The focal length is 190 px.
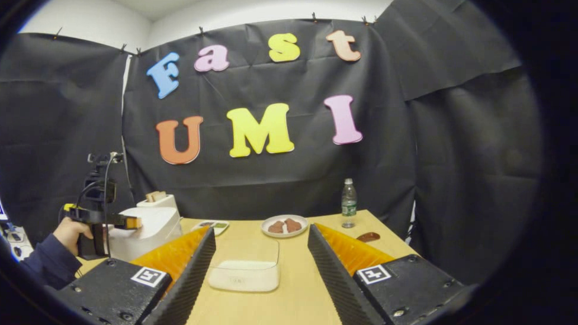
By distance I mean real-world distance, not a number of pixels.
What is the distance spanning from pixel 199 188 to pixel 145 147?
0.454 m

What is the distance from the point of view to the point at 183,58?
0.918 meters

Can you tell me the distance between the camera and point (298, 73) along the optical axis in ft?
3.275

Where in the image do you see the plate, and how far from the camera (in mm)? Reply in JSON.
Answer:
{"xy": [284, 225], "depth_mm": 776}

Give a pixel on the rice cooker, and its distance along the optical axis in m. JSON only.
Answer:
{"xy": [147, 229], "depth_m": 0.343}

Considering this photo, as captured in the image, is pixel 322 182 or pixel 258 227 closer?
pixel 258 227

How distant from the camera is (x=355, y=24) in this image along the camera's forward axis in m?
0.977

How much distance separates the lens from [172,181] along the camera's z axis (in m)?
0.953

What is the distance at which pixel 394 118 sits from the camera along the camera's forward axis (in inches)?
38.84

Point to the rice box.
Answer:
[244, 269]

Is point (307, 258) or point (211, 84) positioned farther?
point (211, 84)

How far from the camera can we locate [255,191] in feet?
3.266

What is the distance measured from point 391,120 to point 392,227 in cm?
74.7

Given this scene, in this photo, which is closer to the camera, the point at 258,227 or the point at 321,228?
the point at 321,228

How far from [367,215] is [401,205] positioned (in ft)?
1.357

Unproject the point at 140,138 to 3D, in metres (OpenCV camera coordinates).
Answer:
(-0.906, -0.159, 0.902)

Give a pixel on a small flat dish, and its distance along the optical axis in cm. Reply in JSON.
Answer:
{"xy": [221, 227], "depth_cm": 77.5}

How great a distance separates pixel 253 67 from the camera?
3.206ft

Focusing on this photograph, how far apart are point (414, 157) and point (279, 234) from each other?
3.070ft

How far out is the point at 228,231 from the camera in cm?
75.1

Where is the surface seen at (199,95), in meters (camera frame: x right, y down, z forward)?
(-0.513, -0.446, 0.957)
